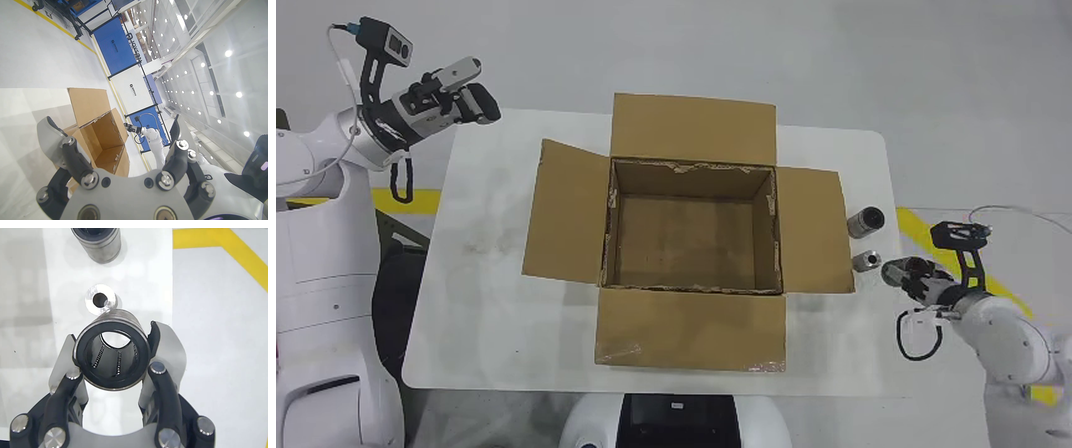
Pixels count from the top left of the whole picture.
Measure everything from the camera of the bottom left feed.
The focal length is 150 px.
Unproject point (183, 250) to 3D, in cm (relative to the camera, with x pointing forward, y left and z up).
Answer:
(76.6, -24.7, 44.2)

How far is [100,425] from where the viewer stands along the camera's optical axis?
26.7 cm

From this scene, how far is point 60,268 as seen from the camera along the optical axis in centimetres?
21.5

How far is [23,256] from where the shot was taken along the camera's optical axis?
8.23 inches

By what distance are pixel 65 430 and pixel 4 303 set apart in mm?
264

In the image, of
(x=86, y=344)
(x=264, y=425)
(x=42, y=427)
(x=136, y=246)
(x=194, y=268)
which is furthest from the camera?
(x=264, y=425)

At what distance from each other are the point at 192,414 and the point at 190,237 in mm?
907

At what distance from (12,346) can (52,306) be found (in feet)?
0.336

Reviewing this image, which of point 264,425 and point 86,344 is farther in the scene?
point 264,425

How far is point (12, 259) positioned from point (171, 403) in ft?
0.963

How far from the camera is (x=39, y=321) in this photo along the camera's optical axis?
0.751 ft

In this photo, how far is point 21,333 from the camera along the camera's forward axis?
23.1 cm

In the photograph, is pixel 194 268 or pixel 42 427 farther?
pixel 194 268

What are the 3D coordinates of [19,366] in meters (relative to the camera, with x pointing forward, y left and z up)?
(0.242, 0.201, -0.050)

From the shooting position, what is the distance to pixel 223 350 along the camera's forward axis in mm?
845

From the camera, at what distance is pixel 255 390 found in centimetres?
88.3

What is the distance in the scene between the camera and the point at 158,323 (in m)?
0.115
